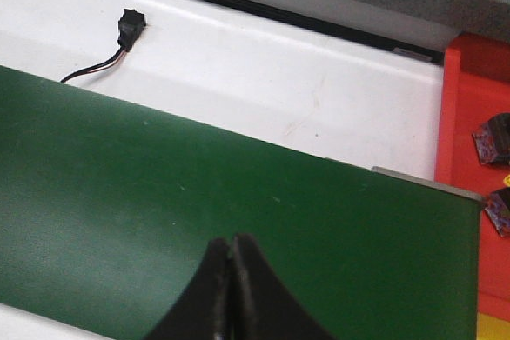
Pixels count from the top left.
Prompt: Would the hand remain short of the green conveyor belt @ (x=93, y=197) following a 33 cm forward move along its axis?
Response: No.

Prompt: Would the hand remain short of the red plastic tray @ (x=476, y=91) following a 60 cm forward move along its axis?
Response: No.

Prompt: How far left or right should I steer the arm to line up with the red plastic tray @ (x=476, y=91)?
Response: Right 24 cm.

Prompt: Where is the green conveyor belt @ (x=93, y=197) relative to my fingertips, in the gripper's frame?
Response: Left 9 cm, down 5 cm, forward 15 cm.

